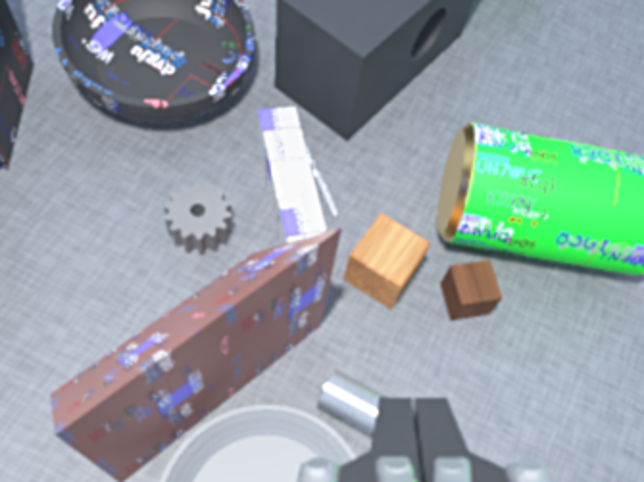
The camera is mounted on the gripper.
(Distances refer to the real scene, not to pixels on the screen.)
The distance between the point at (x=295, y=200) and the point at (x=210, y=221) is 0.048 m.
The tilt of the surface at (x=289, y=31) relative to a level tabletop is 90 degrees.
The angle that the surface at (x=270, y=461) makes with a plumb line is 90 degrees.
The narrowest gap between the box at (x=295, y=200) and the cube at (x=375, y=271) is 0.013 m.
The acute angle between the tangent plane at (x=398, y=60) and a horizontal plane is 90 degrees.
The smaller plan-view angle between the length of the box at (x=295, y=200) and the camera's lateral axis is 78 degrees.
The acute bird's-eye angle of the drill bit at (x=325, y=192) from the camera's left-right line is 69 degrees.
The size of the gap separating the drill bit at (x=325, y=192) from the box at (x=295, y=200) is 0.004 m.
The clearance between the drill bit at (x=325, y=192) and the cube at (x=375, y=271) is 0.024 m.
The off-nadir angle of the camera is 29 degrees.
